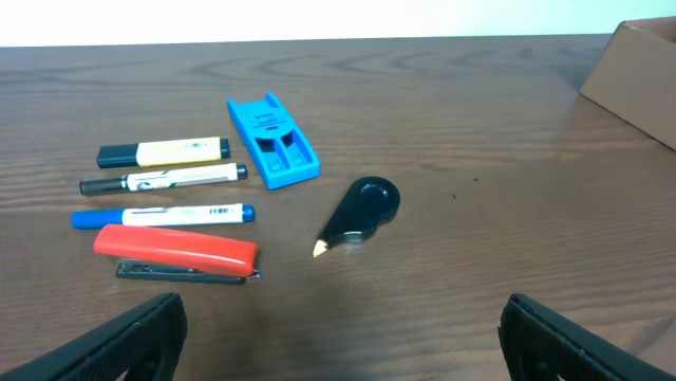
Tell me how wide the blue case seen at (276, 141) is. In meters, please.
0.054m

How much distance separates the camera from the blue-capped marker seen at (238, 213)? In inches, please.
11.0in

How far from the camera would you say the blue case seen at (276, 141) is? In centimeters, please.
33.3cm

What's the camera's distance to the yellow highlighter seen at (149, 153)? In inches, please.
12.6in

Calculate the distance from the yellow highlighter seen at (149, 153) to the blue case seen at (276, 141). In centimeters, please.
11.9cm

